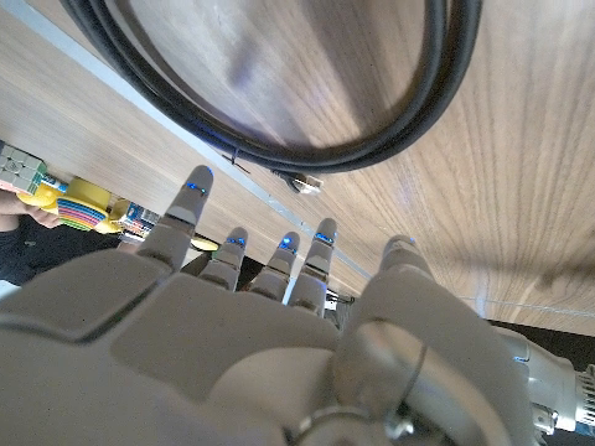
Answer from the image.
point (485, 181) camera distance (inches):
7.0
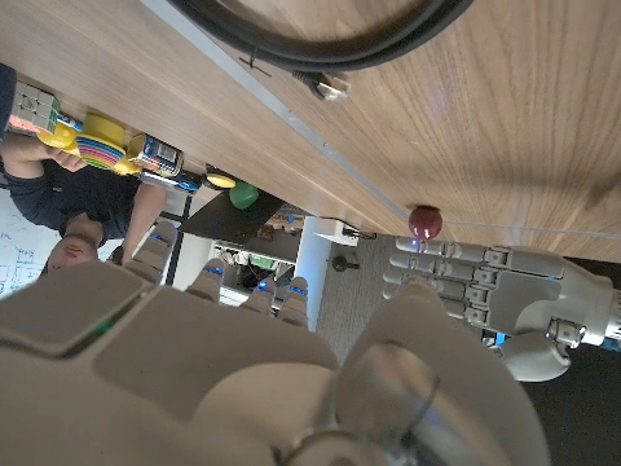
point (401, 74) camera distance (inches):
7.8
